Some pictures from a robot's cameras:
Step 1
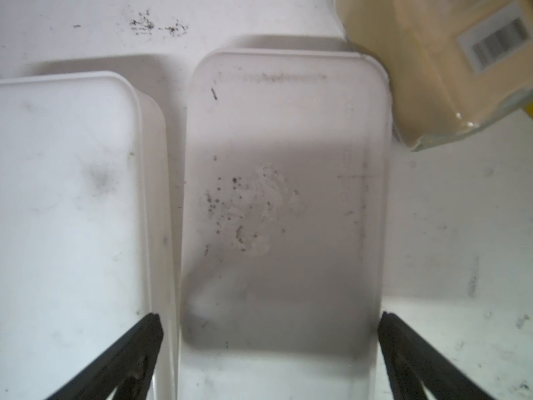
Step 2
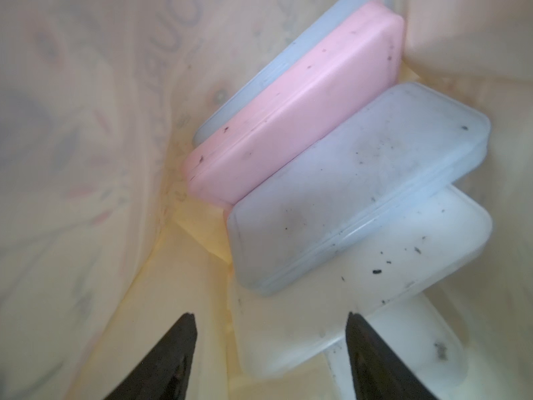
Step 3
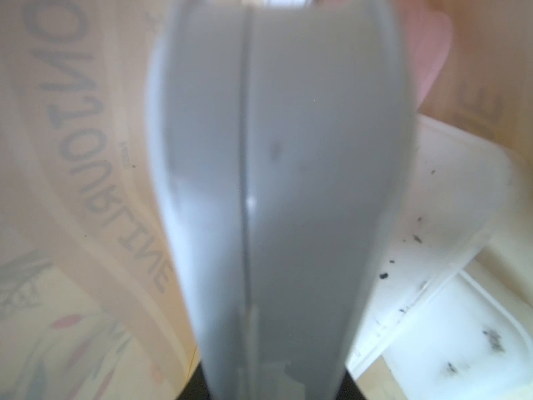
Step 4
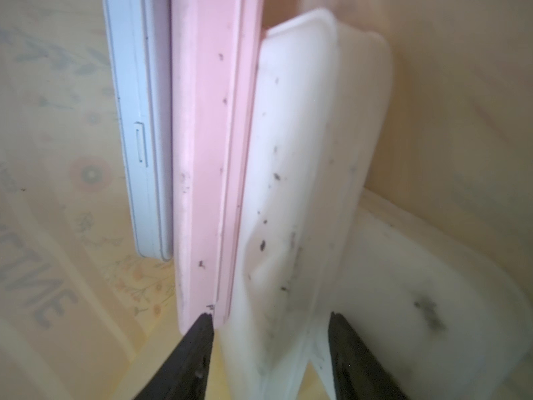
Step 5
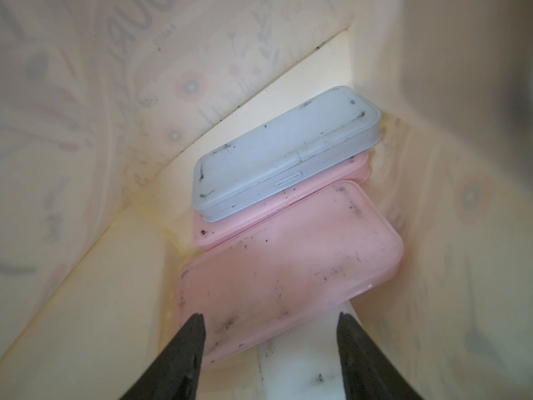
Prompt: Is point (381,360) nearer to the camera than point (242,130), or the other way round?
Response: Comparing point (242,130) and point (381,360), the smaller distance from the camera belongs to point (381,360).

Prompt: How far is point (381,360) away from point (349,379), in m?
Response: The distance from point (381,360) to point (349,379) is 0.022 meters.

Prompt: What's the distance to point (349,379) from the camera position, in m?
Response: Measured from the camera, point (349,379) is 0.083 meters away.

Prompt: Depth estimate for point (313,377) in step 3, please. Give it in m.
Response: The estimated depth of point (313,377) in step 3 from the camera is 0.068 meters.

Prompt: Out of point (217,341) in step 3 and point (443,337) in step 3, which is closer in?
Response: Of point (217,341) in step 3 and point (443,337) in step 3, the camera is closer to point (217,341) in step 3.

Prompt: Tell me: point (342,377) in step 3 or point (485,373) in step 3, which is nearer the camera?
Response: For point (342,377) in step 3 versus point (485,373) in step 3, closer to the camera is point (342,377) in step 3.

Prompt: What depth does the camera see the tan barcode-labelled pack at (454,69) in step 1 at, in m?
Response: The scene depth at the tan barcode-labelled pack at (454,69) in step 1 is 0.077 meters.

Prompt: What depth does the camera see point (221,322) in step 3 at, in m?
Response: From the look of it, point (221,322) in step 3 is 0.074 meters from the camera.

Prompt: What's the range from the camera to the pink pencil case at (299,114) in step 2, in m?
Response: The pink pencil case at (299,114) in step 2 is at a depth of 0.180 meters.

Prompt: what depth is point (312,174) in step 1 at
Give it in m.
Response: The z-distance from the camera to point (312,174) in step 1 is 0.089 meters.

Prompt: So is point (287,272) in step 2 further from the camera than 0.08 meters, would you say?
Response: Yes

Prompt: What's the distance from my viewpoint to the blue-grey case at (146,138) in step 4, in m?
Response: The range from the camera to the blue-grey case at (146,138) in step 4 is 0.127 meters.

